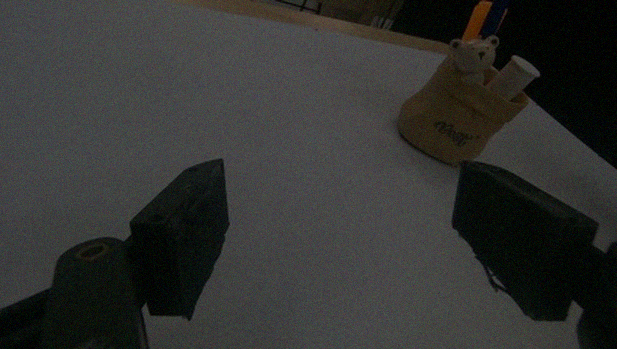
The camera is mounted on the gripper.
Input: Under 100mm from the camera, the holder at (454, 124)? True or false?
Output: False
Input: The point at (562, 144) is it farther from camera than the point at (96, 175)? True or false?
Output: True
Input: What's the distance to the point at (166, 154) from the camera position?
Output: About 191mm
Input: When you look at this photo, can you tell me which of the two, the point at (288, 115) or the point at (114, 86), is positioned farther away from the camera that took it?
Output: The point at (288, 115)
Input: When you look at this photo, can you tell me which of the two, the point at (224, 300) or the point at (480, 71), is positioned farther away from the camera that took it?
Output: The point at (480, 71)
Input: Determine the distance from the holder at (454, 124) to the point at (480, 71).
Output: About 45mm
